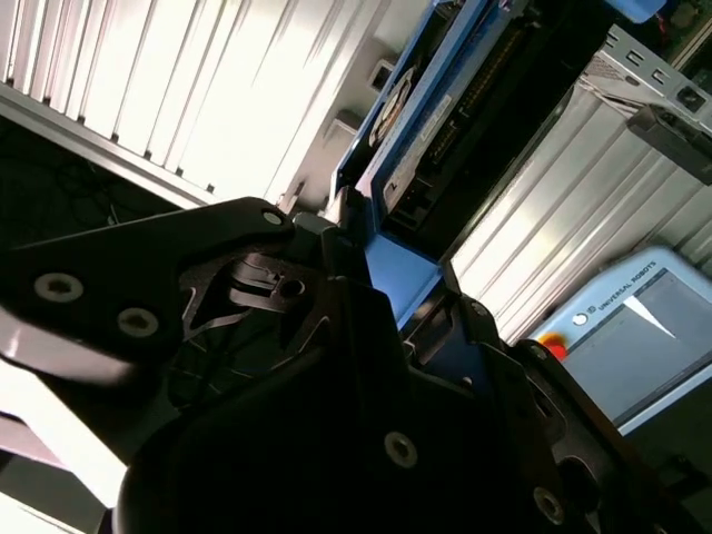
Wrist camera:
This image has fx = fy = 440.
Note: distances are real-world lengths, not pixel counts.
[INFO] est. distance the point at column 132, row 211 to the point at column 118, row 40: 43.2in
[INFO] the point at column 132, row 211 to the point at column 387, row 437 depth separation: 53.8in
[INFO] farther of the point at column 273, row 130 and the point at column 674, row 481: the point at column 674, row 481
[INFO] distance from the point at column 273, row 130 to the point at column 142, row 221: 16.7in
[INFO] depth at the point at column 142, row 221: 3.4in
